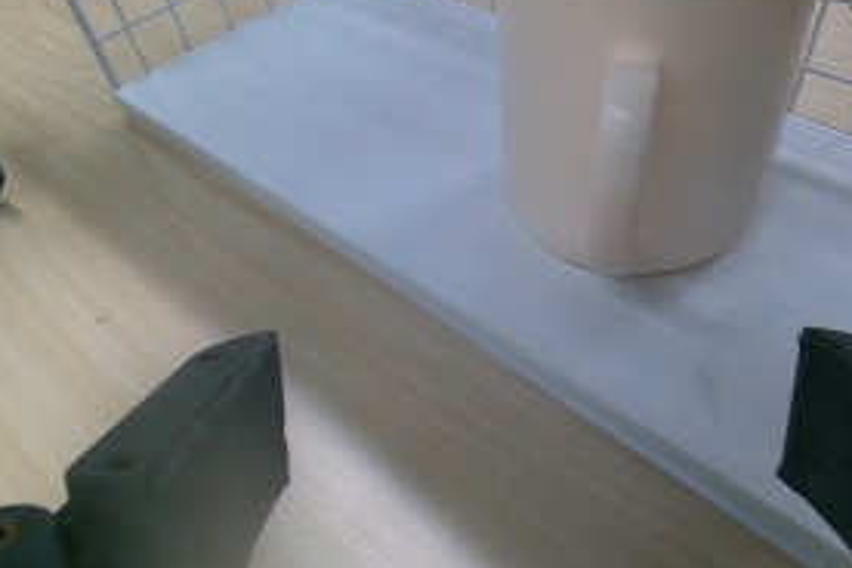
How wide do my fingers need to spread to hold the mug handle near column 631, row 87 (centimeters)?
That'd be about 1.2 cm.

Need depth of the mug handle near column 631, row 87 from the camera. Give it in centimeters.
15.3 cm, roughly.

